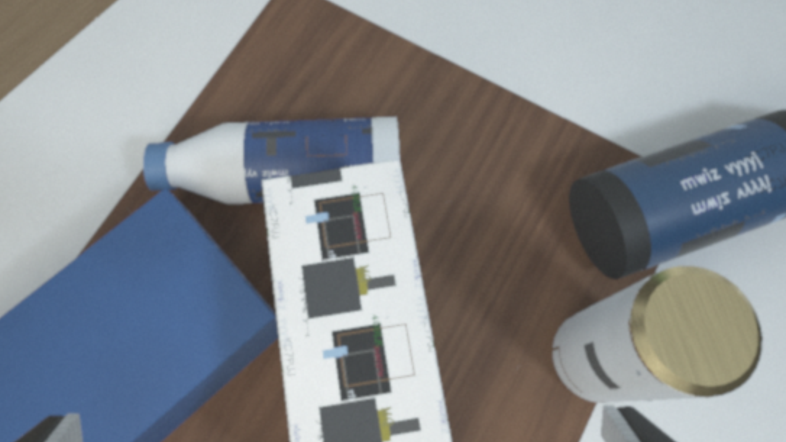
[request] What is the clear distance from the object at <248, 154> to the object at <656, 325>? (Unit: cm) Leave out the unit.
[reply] 12.4
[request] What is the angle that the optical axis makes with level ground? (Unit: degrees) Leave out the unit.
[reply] 73
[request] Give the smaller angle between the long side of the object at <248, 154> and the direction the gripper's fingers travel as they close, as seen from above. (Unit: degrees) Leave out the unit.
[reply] 1
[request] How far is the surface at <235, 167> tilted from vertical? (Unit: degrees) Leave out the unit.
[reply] 62
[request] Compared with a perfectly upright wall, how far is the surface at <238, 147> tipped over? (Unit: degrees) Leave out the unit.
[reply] 89
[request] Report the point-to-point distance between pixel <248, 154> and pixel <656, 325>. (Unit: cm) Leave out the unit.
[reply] 23.4
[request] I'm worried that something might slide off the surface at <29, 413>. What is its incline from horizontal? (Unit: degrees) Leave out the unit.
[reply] 0
